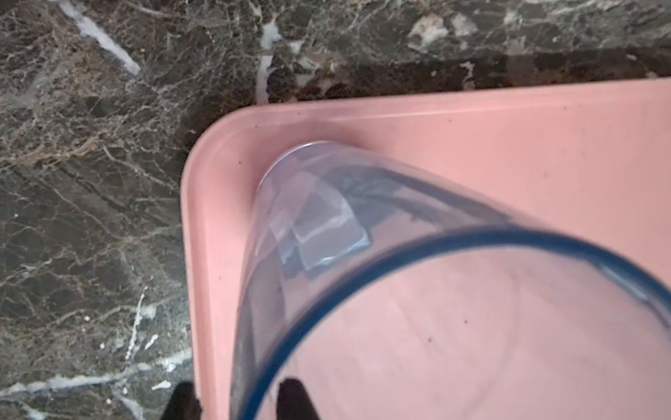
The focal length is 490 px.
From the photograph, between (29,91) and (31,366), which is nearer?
(29,91)

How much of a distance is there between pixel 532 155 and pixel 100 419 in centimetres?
22.6

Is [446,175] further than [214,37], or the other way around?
[446,175]

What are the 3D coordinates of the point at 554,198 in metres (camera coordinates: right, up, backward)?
(0.093, 0.007, -0.245)

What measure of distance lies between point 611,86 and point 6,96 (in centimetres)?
25.0

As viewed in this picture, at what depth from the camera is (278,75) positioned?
0.21 metres

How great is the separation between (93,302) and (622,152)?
241 millimetres

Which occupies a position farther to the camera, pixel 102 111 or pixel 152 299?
pixel 152 299

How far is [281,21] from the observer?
7.85 inches

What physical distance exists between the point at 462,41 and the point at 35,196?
7.65 inches

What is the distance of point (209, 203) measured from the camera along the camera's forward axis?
20.9cm

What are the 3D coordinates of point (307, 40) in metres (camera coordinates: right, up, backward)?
(-0.012, 0.067, -0.204)

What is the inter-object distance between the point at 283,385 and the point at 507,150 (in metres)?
0.17

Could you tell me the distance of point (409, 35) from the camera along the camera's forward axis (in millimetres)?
213

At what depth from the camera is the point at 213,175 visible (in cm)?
20.4

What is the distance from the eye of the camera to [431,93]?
22.4 centimetres

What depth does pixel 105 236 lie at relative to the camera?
0.686 ft

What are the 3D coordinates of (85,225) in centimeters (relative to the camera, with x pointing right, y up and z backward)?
(-11.0, -0.7, -20.6)

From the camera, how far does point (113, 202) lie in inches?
8.09

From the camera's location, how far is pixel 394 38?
0.21 m
